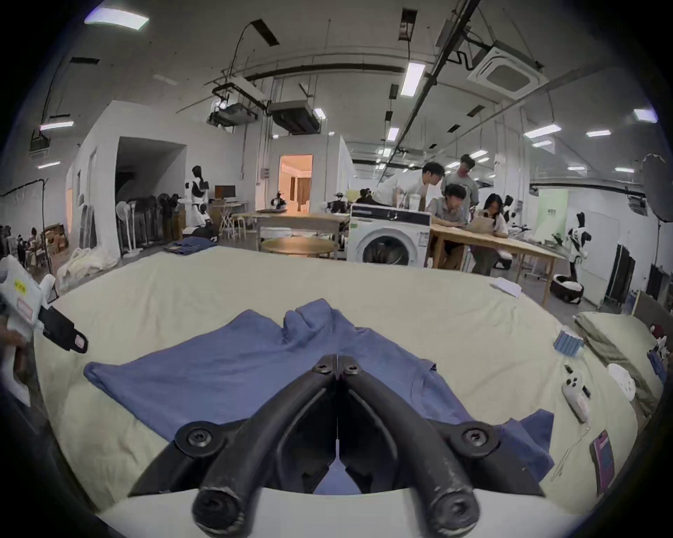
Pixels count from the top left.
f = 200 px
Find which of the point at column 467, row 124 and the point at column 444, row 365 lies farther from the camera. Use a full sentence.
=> Between the point at column 467, row 124 and the point at column 444, row 365, the more distant from the lens is the point at column 467, row 124.
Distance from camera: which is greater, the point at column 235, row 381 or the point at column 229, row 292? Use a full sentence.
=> Looking at the point at column 235, row 381 and the point at column 229, row 292, the one further back is the point at column 229, row 292.
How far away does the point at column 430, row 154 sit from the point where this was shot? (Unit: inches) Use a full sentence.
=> The distance between the lens and the point at column 430, row 154 is 295.6 inches.
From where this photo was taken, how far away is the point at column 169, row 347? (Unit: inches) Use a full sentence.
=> The distance from the camera to the point at column 169, row 347 is 11.4 inches.
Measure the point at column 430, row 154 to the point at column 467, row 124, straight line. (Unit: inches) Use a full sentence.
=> Taking depth into account, the point at column 430, row 154 and the point at column 467, row 124 are 91.5 inches apart.
